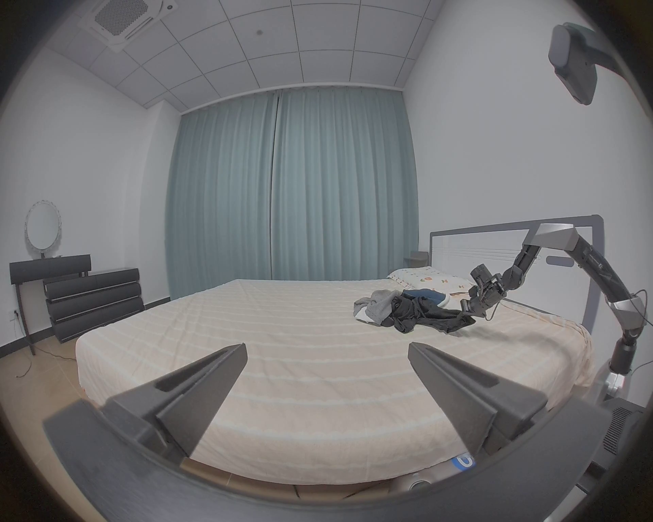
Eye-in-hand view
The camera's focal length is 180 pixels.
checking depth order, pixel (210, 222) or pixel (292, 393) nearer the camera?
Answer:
Pixel (292, 393)
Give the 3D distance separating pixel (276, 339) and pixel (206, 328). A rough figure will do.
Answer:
~31 centimeters
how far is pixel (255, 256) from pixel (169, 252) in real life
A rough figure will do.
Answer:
~139 centimeters
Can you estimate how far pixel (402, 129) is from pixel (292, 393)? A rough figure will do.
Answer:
~266 centimeters
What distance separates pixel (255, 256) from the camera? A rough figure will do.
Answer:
~193 centimeters
